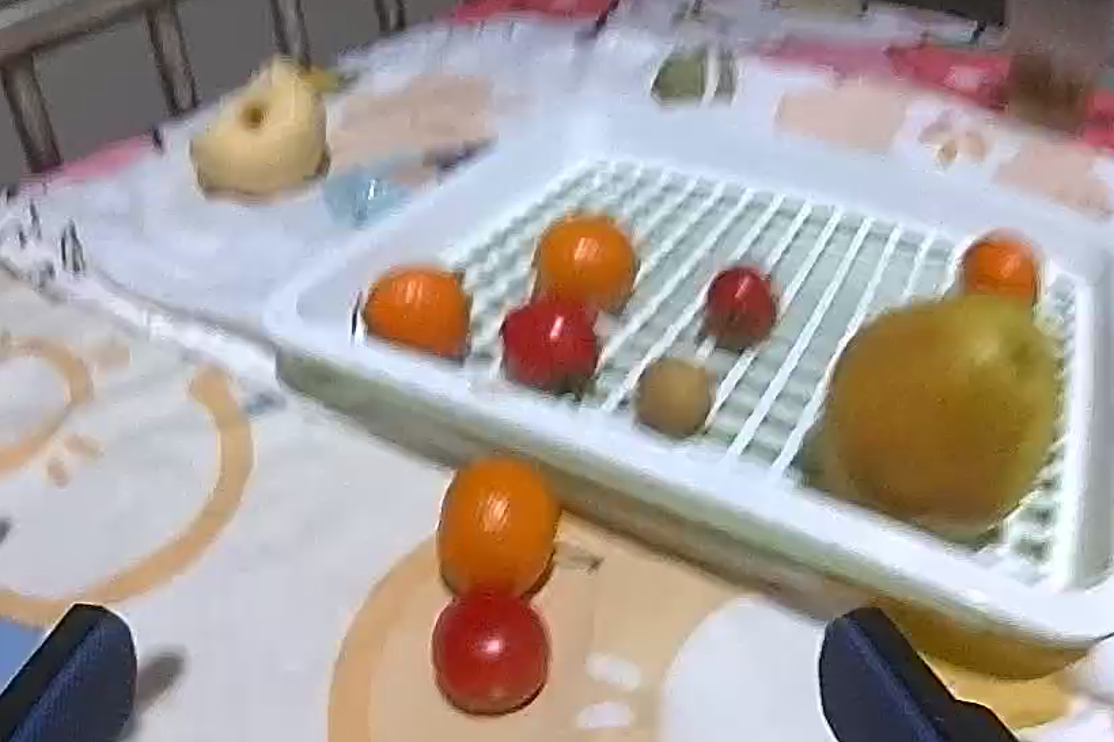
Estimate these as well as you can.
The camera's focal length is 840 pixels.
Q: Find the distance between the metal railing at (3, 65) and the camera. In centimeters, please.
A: 56.9cm
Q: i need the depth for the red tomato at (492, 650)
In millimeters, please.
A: 199mm
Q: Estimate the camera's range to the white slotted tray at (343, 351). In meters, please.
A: 0.282m
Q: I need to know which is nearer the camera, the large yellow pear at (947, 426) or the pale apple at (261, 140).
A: The large yellow pear
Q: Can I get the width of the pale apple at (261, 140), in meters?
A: 0.087m
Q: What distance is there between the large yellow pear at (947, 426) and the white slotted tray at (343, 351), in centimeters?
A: 19.1cm
